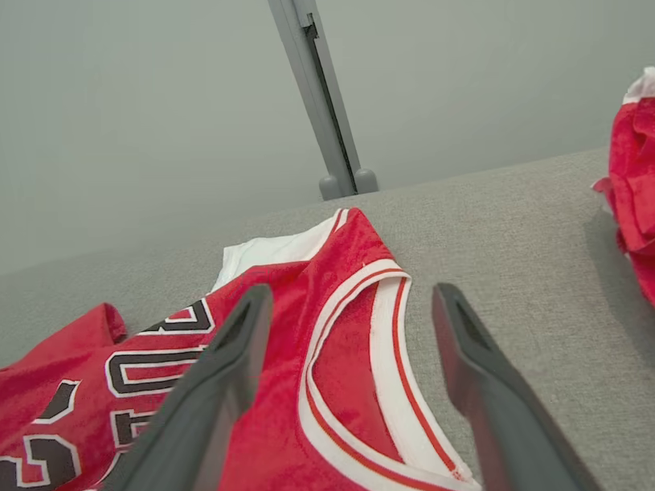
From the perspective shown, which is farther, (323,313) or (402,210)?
(402,210)

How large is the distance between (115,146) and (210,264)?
51.6 cm

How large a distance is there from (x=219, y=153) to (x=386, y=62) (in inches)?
13.33

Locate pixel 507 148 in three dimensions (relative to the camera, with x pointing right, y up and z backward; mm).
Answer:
(305, 164, -657)

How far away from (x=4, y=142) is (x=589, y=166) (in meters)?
0.968

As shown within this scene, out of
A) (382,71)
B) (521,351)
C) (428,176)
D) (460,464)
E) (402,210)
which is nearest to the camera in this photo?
(460,464)

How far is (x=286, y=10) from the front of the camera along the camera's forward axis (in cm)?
58.0

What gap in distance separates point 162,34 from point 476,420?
71.4 centimetres

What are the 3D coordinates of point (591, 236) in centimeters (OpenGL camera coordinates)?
(17.1, 0.5, -24.9)

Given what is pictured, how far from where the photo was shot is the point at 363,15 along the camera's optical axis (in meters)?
0.566

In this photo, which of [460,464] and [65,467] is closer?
[460,464]

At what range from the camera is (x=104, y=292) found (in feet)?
1.312

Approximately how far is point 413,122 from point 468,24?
0.164 metres

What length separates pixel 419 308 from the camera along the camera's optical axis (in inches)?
9.71

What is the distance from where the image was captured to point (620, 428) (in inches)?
6.35

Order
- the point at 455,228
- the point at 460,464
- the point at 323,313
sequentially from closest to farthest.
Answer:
the point at 460,464 < the point at 323,313 < the point at 455,228

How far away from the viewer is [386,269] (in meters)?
0.263

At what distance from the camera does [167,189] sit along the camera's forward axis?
80.4 centimetres

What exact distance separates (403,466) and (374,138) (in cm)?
57.9

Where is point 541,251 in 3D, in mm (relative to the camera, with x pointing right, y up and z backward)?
(138, -4, -253)

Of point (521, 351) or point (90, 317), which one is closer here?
point (521, 351)

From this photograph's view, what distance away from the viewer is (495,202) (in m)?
0.319

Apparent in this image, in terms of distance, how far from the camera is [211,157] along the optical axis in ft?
2.450
